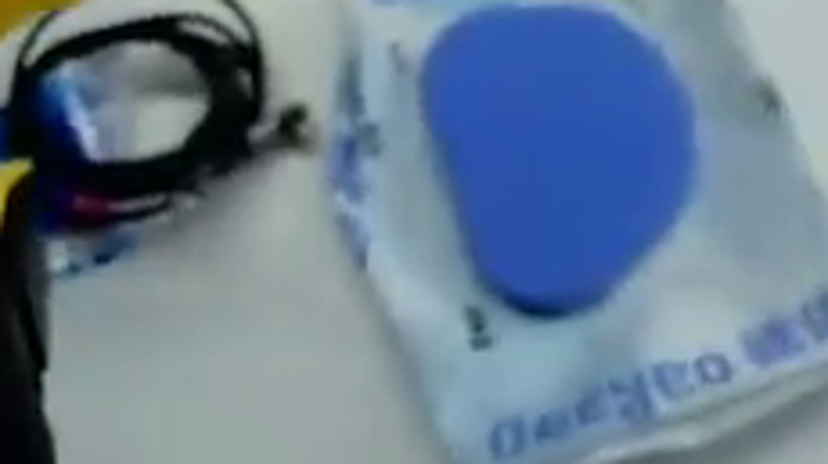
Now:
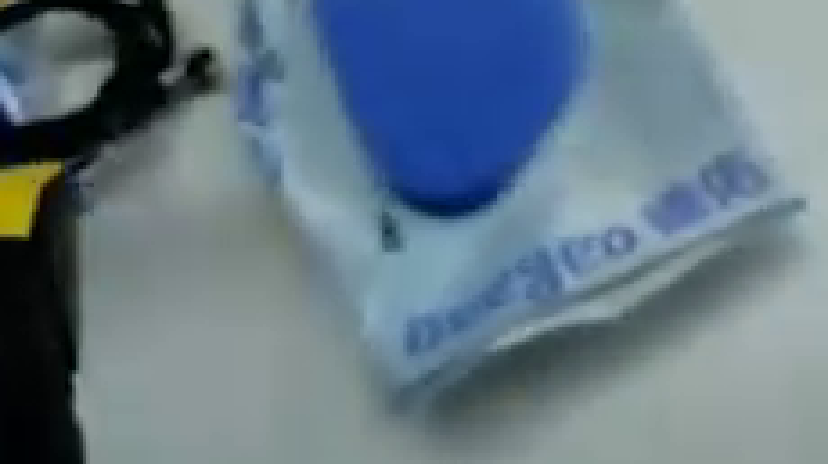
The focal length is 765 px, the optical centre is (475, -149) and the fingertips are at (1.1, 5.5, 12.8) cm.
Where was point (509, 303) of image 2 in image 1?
[600, 421]
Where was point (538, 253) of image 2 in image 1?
[632, 372]
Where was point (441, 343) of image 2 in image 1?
[525, 451]
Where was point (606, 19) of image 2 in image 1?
[721, 137]
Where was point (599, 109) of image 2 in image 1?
[706, 228]
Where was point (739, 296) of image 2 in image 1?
out of view
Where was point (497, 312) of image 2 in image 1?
[587, 428]
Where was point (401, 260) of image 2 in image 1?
[489, 359]
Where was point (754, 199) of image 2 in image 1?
out of view
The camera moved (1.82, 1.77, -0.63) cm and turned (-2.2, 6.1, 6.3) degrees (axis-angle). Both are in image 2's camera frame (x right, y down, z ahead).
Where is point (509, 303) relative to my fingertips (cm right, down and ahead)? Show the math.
In image 1: (600, 421)
Lens distortion: too large to triangulate
Depth ≈ 13.9 cm
Right of the camera ≈ 0.7 cm
Down from the camera ≈ 9.5 cm
Offset = (right, down, depth) − fingertips = (0.7, 9.5, 13.9) − (1.1, 5.5, 12.8) = (-0.4, 4.0, 1.1) cm
Would closing now pinch that exact spot? no
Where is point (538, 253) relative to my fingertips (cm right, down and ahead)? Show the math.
In image 1: (632, 372)
Lens distortion: too large to triangulate
Depth ≈ 15.5 cm
Right of the camera ≈ 1.4 cm
Down from the camera ≈ 9.1 cm
Offset = (right, down, depth) − fingertips = (1.4, 9.1, 15.5) − (1.1, 5.5, 12.8) = (0.3, 3.6, 2.7) cm
Would closing now pinch that exact spot? no
